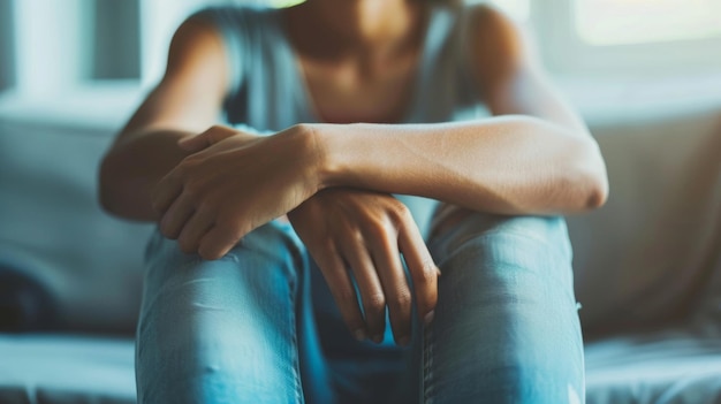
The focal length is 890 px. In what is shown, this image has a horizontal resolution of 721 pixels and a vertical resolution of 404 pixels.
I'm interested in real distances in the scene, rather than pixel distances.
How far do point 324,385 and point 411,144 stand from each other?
10.0 inches

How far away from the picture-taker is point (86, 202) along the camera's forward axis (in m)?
1.46

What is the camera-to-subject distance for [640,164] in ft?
4.51

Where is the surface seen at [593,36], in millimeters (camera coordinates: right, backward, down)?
(489, -1857, -348)

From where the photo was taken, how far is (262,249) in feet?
2.53

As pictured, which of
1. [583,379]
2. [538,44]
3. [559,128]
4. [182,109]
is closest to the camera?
[583,379]

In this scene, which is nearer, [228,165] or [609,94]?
[228,165]

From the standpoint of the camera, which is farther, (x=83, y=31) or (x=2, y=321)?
(x=83, y=31)

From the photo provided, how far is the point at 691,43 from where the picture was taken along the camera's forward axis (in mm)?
1773

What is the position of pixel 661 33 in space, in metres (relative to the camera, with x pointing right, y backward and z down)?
(0.62, -1.81, -0.34)

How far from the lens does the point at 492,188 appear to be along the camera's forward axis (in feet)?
2.60

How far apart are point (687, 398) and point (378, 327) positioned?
14.9 inches

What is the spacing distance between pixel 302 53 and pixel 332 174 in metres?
0.47

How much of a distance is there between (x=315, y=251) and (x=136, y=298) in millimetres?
721

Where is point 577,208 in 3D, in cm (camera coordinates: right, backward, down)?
(21, -87, 1)

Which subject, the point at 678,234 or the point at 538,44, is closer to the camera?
the point at 678,234

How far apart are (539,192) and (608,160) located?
2.01ft

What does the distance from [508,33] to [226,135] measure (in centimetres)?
46

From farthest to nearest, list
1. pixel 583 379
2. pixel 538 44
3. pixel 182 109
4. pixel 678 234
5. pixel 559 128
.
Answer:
pixel 538 44 > pixel 678 234 > pixel 182 109 > pixel 559 128 > pixel 583 379

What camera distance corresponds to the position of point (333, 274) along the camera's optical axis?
76cm

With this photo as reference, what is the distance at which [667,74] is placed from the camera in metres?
1.58

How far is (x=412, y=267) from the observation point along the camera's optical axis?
746mm

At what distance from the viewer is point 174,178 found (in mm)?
793
